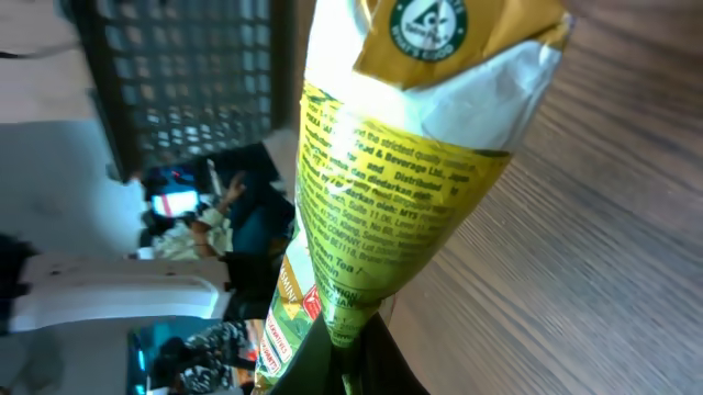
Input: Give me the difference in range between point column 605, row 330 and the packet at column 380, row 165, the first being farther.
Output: 12 centimeters
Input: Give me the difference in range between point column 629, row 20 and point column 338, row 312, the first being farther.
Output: 7 centimeters
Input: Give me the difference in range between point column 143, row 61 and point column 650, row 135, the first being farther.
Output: 31 centimeters
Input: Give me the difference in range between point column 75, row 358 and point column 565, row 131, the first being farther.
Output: 304 centimeters
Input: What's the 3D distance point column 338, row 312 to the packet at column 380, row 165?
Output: 3 centimeters
